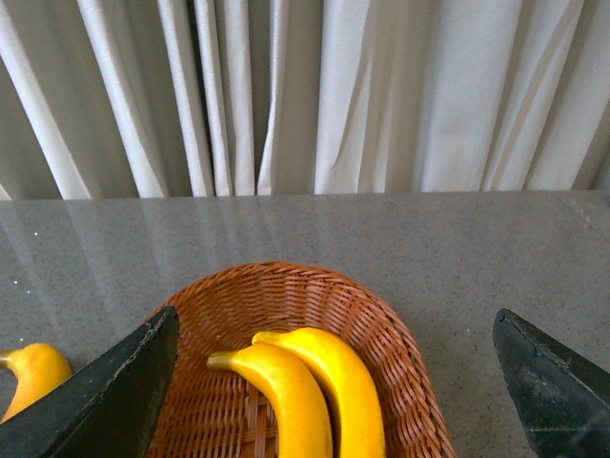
**If you stretched a string from the spot at x=24, y=60 straight to the spot at x=160, y=112, how long would it be?**
roughly 186 mm

**Could you estimate how far the spot at x=160, y=112 is from the camera?**
roughly 614 mm

**Report the depth value at the spot at x=203, y=215.**
roughly 611 mm

**Say the depth of the spot at x=174, y=224.**
roughly 590 mm

**So how far away from us is the spot at x=19, y=247 in this picture?**
roughly 540 mm

**How far apart, point to point, are the spot at x=174, y=224 and the spot at x=19, y=247?**
roughly 217 mm

**From where this photo was taken, how far away is the spot at x=213, y=39?**
roughly 522 mm

